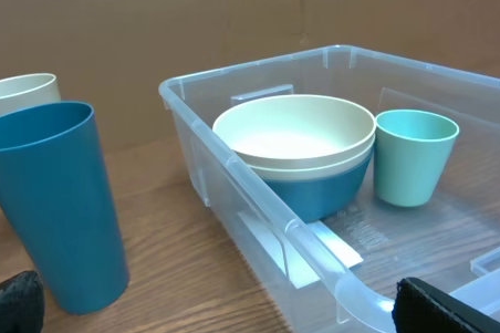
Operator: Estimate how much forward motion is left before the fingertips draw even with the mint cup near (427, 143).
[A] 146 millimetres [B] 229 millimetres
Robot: [B] 229 millimetres
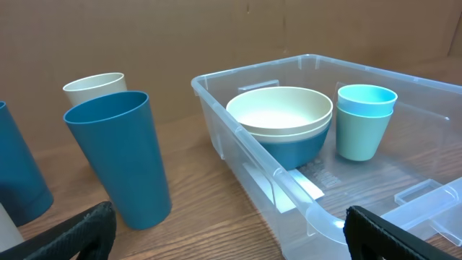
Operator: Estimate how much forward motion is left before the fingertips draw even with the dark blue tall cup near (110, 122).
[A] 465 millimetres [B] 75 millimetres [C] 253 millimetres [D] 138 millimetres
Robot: [D] 138 millimetres
